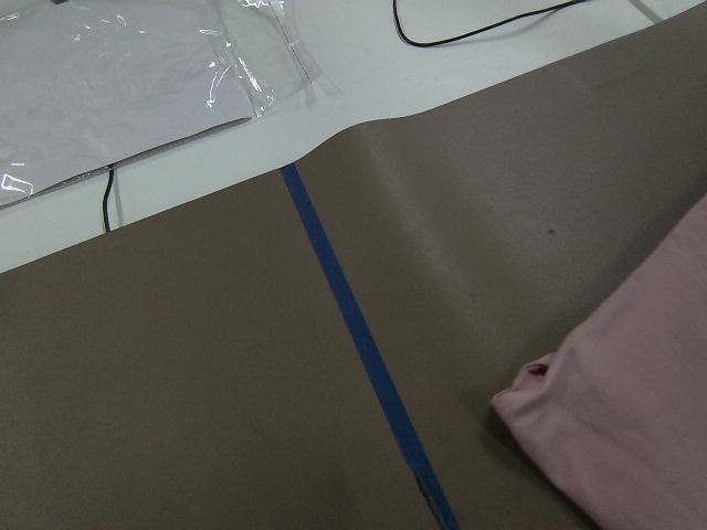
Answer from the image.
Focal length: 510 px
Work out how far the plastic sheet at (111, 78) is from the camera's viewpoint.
54.6 cm.
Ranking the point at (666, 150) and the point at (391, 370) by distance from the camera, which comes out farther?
The point at (666, 150).
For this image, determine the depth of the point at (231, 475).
24.4 cm.
